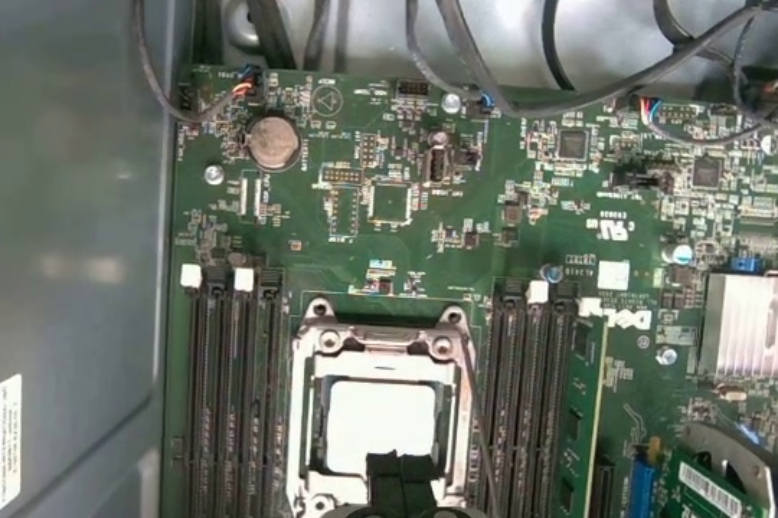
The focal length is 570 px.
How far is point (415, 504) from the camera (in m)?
0.124
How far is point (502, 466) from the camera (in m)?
0.247
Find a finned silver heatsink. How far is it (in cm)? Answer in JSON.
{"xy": [765, 325], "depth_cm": 23.5}
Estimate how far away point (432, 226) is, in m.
0.240
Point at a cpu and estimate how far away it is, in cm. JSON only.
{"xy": [376, 423], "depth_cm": 23.7}
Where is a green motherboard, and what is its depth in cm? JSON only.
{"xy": [383, 196], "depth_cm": 23.9}
